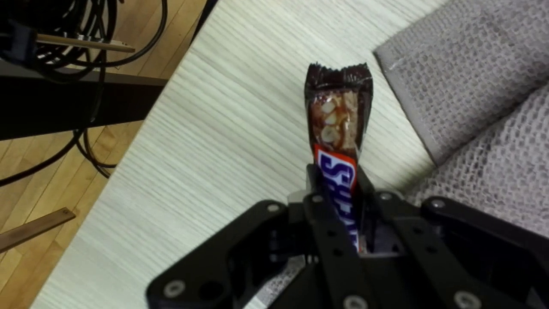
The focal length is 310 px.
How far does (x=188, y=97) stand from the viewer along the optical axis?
0.715 feet

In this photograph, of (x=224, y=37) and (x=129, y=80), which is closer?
(x=224, y=37)

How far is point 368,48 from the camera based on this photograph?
20.1cm

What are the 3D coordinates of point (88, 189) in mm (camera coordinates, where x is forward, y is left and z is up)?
(1057, 639, -130)

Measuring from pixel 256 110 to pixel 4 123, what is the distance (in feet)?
1.076

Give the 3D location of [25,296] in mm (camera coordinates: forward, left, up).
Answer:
(1181, 948, -548)

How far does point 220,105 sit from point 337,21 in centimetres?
9.5

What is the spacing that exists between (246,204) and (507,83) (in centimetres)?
18.8

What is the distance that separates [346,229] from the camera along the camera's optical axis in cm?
9.7

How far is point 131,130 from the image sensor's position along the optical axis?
1011 mm

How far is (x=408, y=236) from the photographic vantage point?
0.308ft

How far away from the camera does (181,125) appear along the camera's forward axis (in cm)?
22.2

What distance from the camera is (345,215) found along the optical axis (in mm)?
149

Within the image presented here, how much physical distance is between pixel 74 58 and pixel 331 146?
289 mm

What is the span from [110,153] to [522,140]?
3.593 feet

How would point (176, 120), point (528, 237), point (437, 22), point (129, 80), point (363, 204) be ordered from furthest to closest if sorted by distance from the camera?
point (129, 80) > point (176, 120) > point (437, 22) > point (363, 204) > point (528, 237)

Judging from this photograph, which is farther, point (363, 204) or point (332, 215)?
point (363, 204)

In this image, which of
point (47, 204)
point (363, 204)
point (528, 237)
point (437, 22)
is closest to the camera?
point (528, 237)

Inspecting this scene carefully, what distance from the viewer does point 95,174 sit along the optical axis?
41.10 inches

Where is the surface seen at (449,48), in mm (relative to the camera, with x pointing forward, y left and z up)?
(195, -107, 64)

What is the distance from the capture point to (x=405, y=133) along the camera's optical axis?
0.688 ft

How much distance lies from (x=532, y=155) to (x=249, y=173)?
172 mm

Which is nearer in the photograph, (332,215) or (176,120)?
(332,215)
